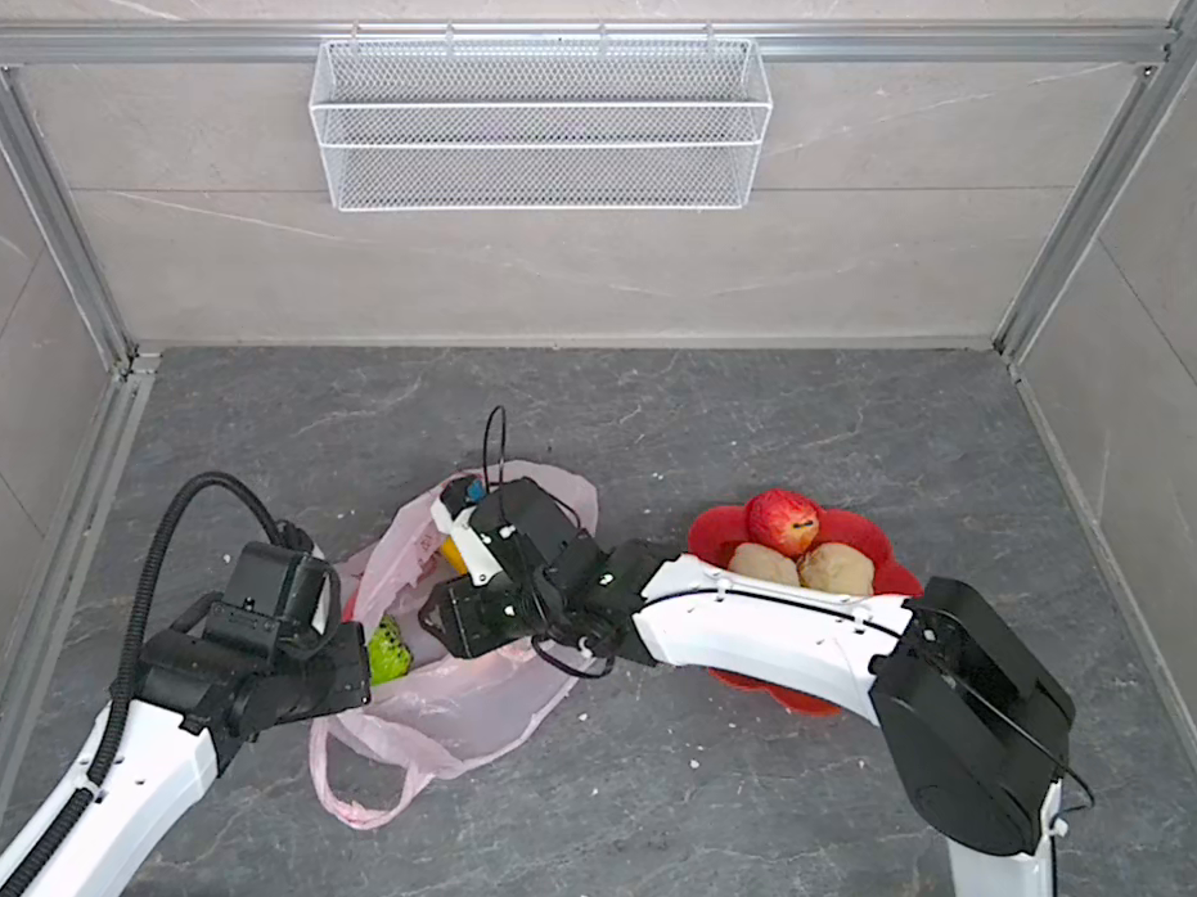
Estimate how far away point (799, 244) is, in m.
1.144
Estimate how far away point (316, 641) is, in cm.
73.3
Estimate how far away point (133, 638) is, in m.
0.554
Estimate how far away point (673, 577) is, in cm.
64.2
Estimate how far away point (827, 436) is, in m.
1.141
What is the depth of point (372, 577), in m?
0.840
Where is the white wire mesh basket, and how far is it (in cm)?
(392, 130), 90.8 cm
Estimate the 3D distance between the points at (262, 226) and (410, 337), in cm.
24.6
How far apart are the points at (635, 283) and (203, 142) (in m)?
0.539
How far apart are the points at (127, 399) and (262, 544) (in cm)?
67.9
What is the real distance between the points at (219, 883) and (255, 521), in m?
0.353
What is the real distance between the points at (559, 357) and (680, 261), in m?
0.198
